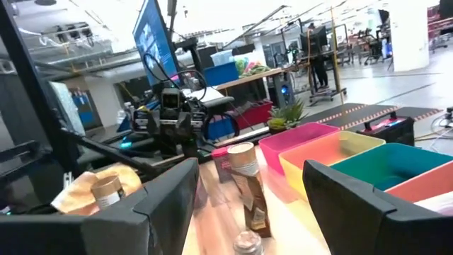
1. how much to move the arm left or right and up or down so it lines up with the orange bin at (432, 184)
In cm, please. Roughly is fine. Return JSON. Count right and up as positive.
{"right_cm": 26, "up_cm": -12}
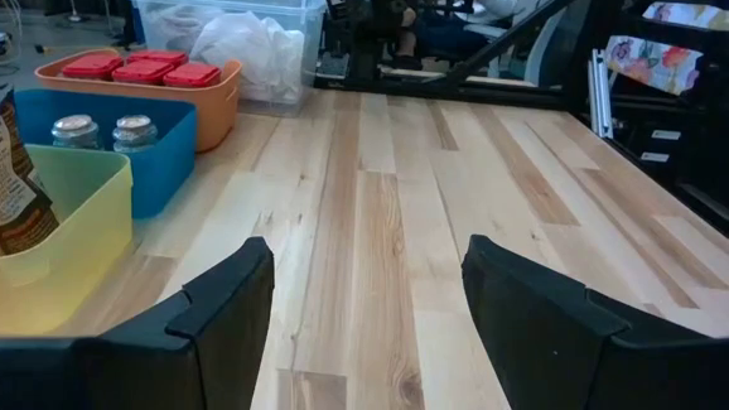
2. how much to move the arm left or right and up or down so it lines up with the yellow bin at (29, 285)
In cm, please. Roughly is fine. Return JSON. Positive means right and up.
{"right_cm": -18, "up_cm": -8}
